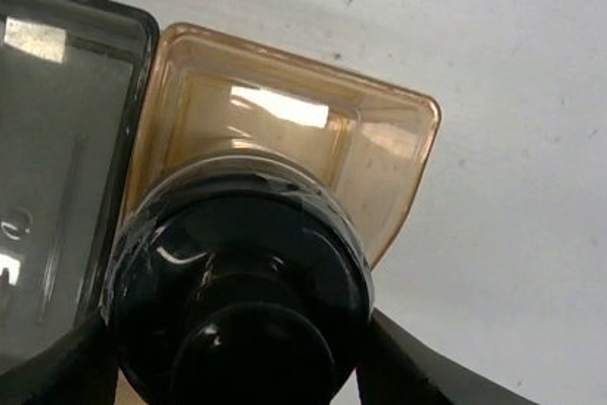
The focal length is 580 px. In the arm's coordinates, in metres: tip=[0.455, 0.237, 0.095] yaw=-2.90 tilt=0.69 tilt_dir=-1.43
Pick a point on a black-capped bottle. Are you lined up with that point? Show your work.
Black-capped bottle: at (241, 299)
Going straight down, the gripper lands at: (239, 303)
Gap right in the picture ≈ -0.003 m
Gap up in the picture ≈ 0.016 m
Picture right, in the arm's axes = (cos(yaw), sin(yaw)) = (cos(-2.90), sin(-2.90)) = (-0.971, -0.239)
Picture up, in the arm's axes = (-sin(yaw), cos(yaw)) = (0.239, -0.971)
Move = gap right · picture right + gap up · picture up = -0.003 · (-0.971, -0.239) + 0.016 · (0.239, -0.971) = (0.007, -0.015) m
Target = tip + move = (0.455, 0.237) + (0.007, -0.015) = (0.462, 0.222) m
Length of the move = √(0.007² + (-0.015)²) = 0.017 m
Lined up (within 0.02 m)? 0.017 < 0.02, so yes
